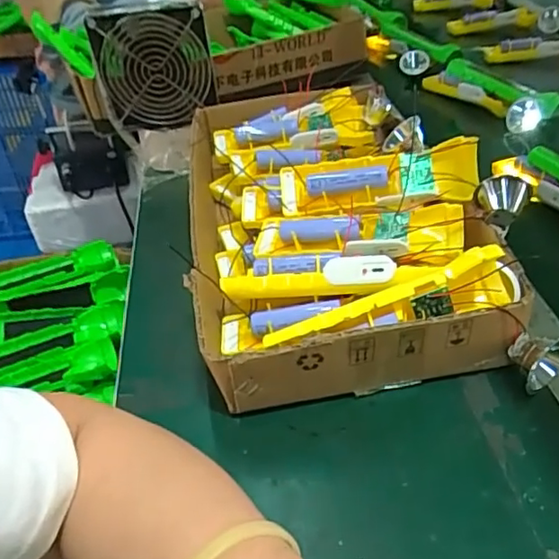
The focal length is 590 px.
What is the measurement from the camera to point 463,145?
0.47 m

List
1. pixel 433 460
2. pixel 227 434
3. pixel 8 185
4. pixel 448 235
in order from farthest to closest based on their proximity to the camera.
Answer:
1. pixel 8 185
2. pixel 448 235
3. pixel 227 434
4. pixel 433 460

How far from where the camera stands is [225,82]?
2.735ft

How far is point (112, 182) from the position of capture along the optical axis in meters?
1.07

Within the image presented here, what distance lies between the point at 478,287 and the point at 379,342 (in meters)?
0.07

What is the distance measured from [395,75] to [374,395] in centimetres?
72.6

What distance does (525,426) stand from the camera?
367 millimetres

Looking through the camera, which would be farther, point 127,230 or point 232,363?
point 127,230

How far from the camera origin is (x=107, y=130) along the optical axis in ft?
2.59

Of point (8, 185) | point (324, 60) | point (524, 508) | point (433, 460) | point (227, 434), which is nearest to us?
point (524, 508)

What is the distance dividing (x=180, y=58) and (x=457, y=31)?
26.30 inches

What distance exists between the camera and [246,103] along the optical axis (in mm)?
688

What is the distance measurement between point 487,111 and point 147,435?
671 millimetres

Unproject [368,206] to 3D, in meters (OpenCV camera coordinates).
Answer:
(0.073, -0.059, 0.481)

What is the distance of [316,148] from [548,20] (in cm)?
76.3

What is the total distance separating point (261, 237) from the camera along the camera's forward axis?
1.576ft

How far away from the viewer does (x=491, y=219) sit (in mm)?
441

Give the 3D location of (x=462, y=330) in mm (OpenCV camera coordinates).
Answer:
(119, 33, 374)

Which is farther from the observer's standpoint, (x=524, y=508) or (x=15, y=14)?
(x=15, y=14)

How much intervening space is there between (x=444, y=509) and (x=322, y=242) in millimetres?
217

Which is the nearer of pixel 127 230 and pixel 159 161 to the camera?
pixel 159 161

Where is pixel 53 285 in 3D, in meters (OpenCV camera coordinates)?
(-0.268, 0.008, 0.731)

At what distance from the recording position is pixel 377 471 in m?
0.35
